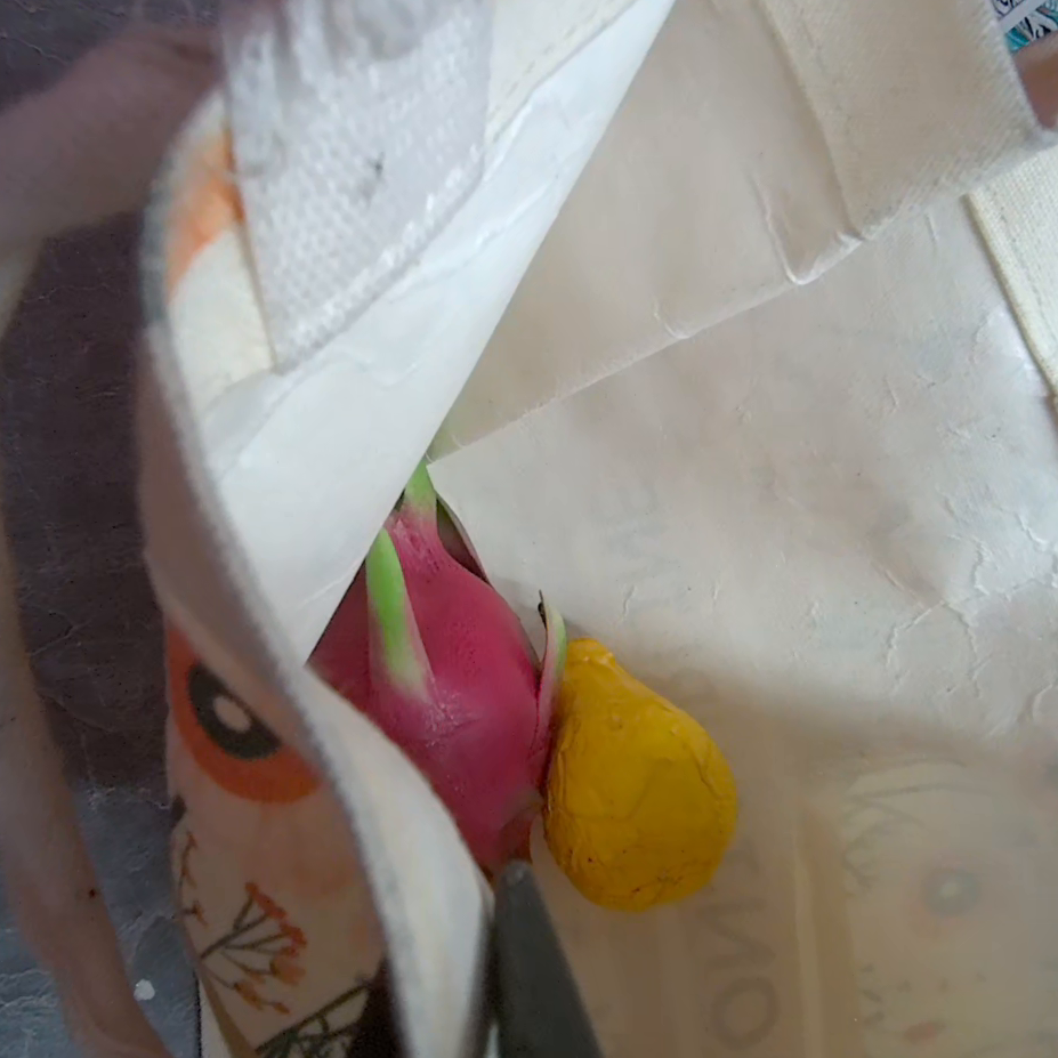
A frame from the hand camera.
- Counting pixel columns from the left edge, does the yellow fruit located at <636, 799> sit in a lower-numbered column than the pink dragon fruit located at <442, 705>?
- no
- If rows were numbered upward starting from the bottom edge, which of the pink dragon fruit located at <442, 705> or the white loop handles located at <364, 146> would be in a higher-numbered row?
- the white loop handles
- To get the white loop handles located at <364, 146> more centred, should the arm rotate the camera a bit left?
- yes
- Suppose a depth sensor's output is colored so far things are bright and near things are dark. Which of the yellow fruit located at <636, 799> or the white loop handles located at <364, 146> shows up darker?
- the white loop handles
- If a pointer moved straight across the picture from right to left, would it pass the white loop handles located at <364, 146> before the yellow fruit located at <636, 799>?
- no
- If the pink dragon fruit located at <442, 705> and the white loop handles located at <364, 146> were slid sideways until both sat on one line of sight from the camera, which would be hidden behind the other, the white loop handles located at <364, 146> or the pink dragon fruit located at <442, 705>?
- the pink dragon fruit
